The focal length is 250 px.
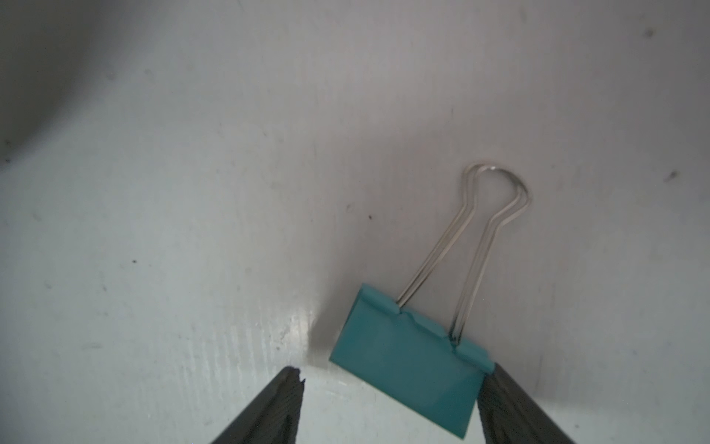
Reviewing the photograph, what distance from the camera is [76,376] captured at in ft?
0.380

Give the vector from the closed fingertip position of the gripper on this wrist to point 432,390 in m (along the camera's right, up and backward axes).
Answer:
(0.019, -0.001, 0.009)

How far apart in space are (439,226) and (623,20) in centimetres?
7.3

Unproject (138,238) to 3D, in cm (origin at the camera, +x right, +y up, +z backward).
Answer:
(-8.9, -0.4, -9.8)

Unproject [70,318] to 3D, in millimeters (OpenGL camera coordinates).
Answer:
(-130, -37, -110)

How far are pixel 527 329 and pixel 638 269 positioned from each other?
0.038 meters

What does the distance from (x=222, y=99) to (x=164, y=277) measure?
0.070 m

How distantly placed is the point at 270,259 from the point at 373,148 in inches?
2.13

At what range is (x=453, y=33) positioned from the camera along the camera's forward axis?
7.5 centimetres

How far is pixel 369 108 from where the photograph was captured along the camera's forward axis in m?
0.081

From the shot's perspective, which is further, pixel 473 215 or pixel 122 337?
pixel 122 337

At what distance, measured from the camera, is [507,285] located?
86 mm

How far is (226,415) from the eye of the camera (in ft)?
0.365

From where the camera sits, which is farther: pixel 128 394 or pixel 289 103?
pixel 128 394

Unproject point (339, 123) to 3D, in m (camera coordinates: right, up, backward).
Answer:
(-0.008, 0.033, -0.083)

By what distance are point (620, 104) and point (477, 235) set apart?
0.175ft

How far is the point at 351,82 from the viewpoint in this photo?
0.080 metres

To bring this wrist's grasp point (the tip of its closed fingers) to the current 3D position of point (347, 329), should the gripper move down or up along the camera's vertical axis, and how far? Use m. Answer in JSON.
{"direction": "up", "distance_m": 0.018}

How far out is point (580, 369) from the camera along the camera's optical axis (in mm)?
88

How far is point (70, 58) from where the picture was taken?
0.286ft

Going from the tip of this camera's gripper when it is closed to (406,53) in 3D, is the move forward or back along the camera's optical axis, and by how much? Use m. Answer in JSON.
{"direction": "back", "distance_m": 0.017}

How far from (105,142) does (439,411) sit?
0.151 m

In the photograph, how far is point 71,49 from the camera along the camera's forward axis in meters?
0.086

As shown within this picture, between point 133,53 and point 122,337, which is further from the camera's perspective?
point 122,337

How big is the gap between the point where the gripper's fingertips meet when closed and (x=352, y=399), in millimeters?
20
